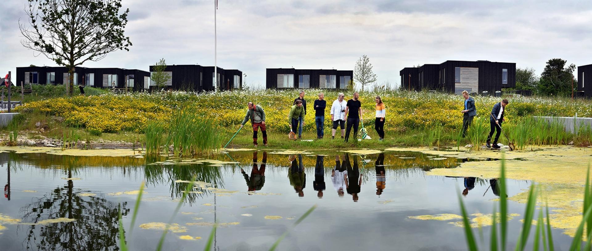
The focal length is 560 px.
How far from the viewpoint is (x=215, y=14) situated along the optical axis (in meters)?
41.4

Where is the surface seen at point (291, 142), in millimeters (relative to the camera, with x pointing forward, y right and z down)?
(18125, -145, 549)

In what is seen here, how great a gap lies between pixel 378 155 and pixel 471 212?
8113 millimetres

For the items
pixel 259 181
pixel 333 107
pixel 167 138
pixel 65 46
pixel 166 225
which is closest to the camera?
pixel 166 225

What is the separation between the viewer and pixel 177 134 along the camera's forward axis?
13492 mm

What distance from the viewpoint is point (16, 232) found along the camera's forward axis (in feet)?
18.8

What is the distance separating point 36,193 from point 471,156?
10223 mm

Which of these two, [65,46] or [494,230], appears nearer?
[494,230]

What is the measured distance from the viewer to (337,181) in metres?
9.74

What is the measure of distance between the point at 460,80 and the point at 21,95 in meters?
37.9

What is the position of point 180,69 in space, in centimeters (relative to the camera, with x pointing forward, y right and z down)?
(6012, -1237, -600)

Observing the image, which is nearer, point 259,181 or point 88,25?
point 259,181

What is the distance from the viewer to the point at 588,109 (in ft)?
88.7

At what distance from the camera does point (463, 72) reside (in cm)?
5359

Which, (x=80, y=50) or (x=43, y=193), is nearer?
(x=43, y=193)

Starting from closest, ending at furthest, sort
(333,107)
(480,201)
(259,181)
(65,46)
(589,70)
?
(480,201) < (259,181) < (333,107) < (65,46) < (589,70)

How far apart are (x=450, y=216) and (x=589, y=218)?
3854 mm

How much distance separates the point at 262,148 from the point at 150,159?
4783 millimetres

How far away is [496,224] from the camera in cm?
654

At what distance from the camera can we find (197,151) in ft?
45.8

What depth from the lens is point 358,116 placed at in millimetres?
17500

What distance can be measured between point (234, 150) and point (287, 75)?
46073 millimetres

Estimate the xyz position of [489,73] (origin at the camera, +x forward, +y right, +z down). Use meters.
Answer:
(54.09, 18.73, -5.04)
